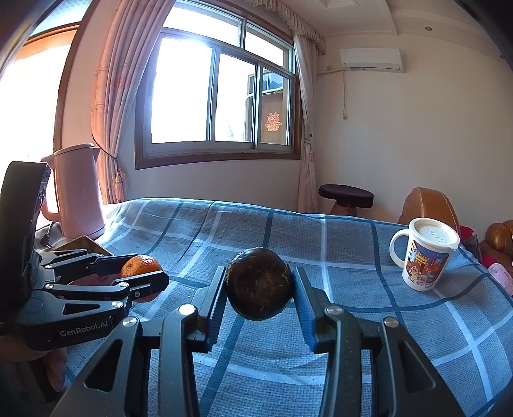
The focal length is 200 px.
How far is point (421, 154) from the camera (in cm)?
153.3
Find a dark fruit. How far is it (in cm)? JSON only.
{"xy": [260, 284], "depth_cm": 10.2}
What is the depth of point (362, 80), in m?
1.702
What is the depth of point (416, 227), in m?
0.246
